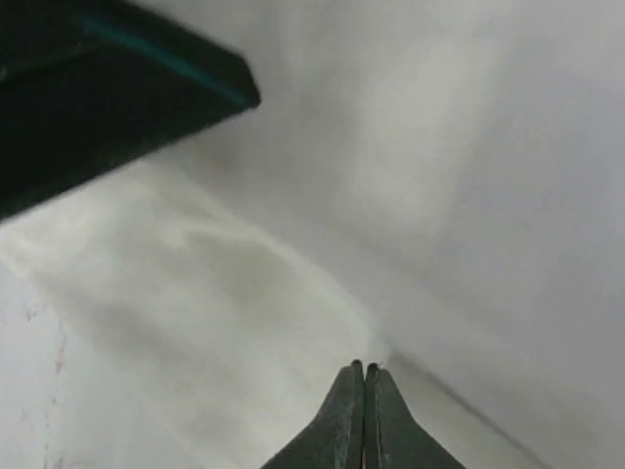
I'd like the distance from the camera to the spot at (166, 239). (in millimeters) 228
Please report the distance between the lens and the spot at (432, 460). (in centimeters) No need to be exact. 9
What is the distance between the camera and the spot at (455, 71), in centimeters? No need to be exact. 15
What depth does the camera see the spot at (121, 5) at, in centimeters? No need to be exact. 14
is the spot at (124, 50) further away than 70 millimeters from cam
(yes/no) Yes
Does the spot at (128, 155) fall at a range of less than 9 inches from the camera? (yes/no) Yes
